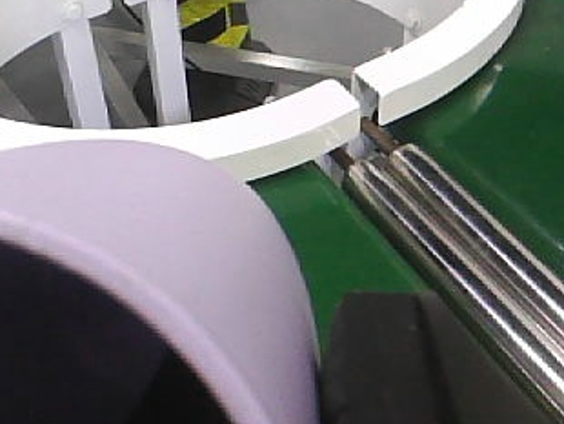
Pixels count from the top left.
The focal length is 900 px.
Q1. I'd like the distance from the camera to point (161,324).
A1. 87 millimeters

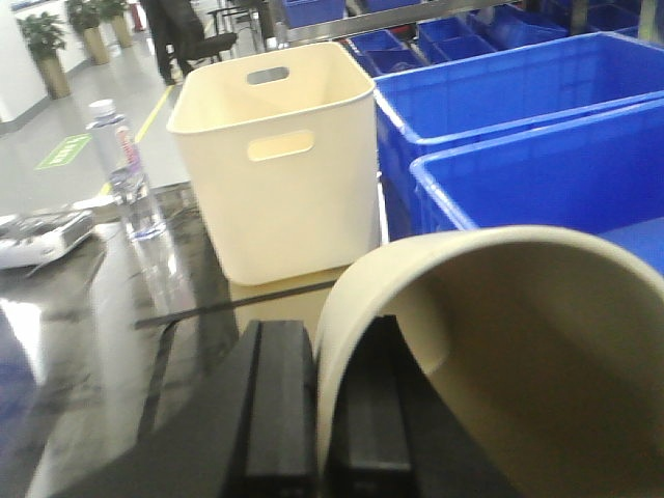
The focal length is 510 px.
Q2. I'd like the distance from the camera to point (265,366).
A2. 97 millimeters

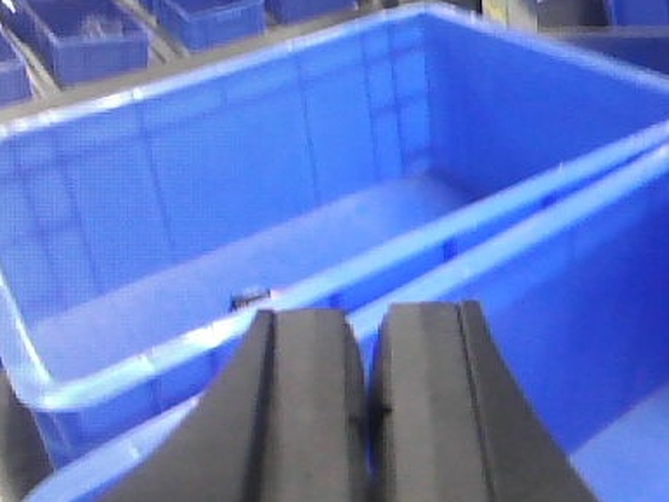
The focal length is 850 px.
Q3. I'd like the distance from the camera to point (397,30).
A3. 721 millimeters

